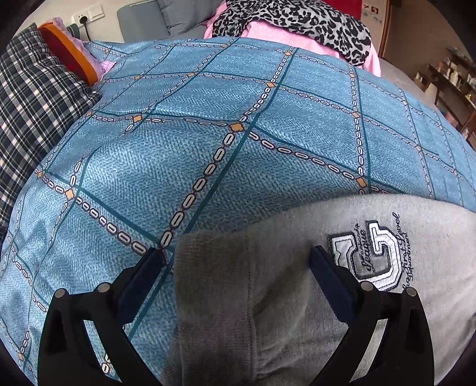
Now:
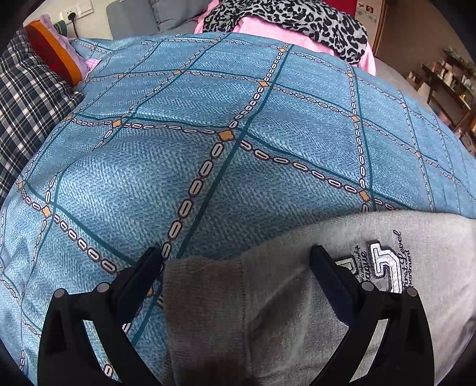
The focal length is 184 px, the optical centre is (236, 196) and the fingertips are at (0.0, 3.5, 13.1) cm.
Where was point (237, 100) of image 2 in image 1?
[246, 99]
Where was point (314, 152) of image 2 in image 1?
[315, 143]
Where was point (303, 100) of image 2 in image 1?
[307, 99]
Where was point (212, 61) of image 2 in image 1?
[223, 64]
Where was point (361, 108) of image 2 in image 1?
[362, 105]
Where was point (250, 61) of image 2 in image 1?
[258, 64]
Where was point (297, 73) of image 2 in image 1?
[301, 74]
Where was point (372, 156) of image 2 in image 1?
[370, 148]
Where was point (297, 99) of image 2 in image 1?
[301, 97]
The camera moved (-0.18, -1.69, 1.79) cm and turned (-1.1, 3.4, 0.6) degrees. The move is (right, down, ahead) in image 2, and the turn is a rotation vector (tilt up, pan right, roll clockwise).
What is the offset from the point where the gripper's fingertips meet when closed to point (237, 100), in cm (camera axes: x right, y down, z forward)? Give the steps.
In image 1: (246, 99)
Lens distortion: too large to triangulate
Estimated depth ≈ 17.6 cm
Right of the camera ≈ 0.1 cm
Down from the camera ≈ -10.2 cm
From the fingertips = (right, down, depth) − fingertips = (0.1, -10.2, 17.6) − (0.0, 3.5, 13.1) = (0.1, -13.7, 4.5) cm
Between the fingers? no
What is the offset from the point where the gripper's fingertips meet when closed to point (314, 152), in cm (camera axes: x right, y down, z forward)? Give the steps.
In image 1: (315, 143)
Lens distortion: too large to triangulate
Estimated depth ≈ 14.6 cm
Right of the camera ≈ 6.8 cm
Down from the camera ≈ -3.8 cm
From the fingertips = (right, down, depth) − fingertips = (6.8, -3.8, 14.6) − (0.0, 3.5, 13.1) = (6.8, -7.3, 1.5) cm
Between the fingers? no
